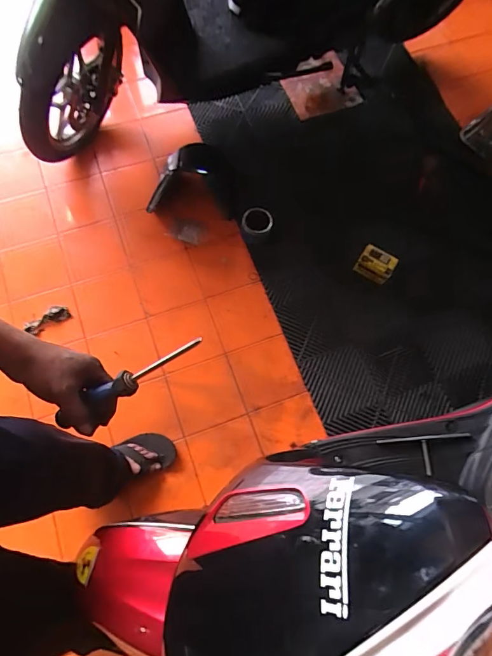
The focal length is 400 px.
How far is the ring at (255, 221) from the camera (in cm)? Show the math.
Edges: (241, 221), (273, 221)
True span: about 11.2 cm
Apparent span = 273 - 241 = 32 px
Distance from the camera = focal length * true span / apparent span = 400 * 11.2 / 32 = 140.0 cm
